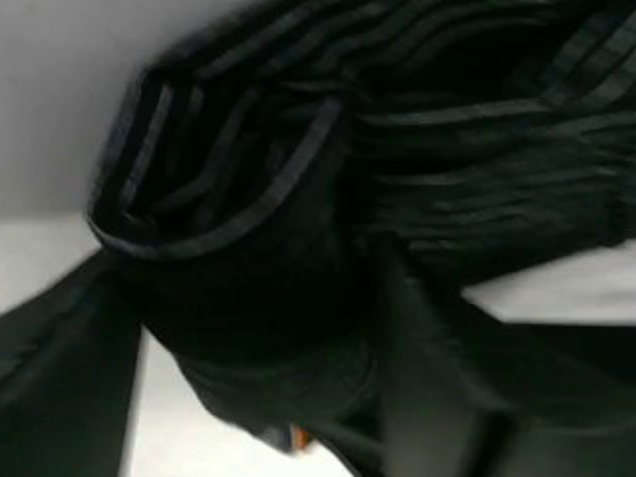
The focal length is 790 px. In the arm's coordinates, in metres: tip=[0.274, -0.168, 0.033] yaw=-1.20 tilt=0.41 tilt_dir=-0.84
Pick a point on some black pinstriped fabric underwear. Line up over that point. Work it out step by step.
Black pinstriped fabric underwear: pixel (479, 94)
Spot straight below the gripper: (228, 175)
Offset right in the picture ~ 0.046 m
Offset up in the picture ~ 0.022 m
Picture right, in the arm's axes = (cos(yaw), sin(yaw)) = (cos(-1.20), sin(-1.20)) = (0.362, -0.932)
Picture up, in the arm's axes = (-sin(yaw), cos(yaw)) = (0.932, 0.362)
Move = offset right * picture right + offset up * picture up = 0.046 * (0.362, -0.932) + 0.022 * (0.932, 0.362) = (0.037, -0.035) m
Target = tip + move = (0.274, -0.168) + (0.037, -0.035) = (0.311, -0.203) m
Distance to move = sqrt(0.037**2 + (-0.035)**2) = 0.051 m
Lined up to begin with (within 0.02 m)? 0.051 >= 0.02, so no
